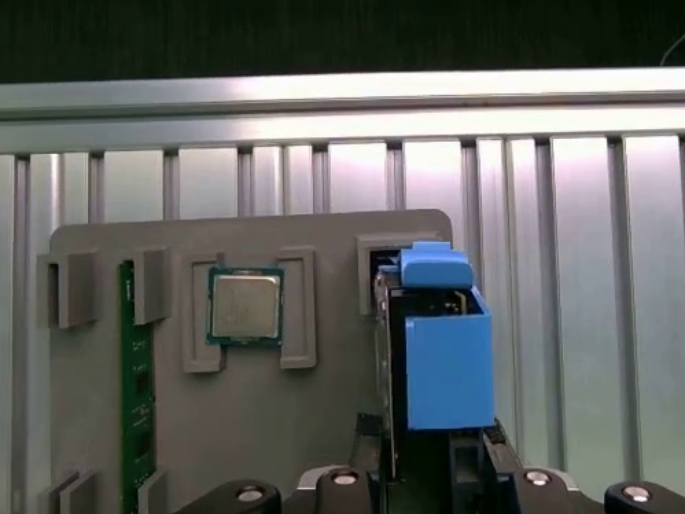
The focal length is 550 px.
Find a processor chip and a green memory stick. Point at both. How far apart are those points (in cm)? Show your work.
Processor chip: at (245, 294), depth ≈ 26.3 cm
Green memory stick: at (137, 338), depth ≈ 25.8 cm
Gap in the image plane ≈ 5.4 cm
Depth gap = 26.3 − 25.8 = 0.5 cm
Total distance = √(gap in the image plane² + depth gap²) = √(5.4² + 0.5²) = 5.4 cm
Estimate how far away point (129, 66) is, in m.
1.115
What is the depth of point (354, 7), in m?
1.125
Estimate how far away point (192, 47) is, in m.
1.117
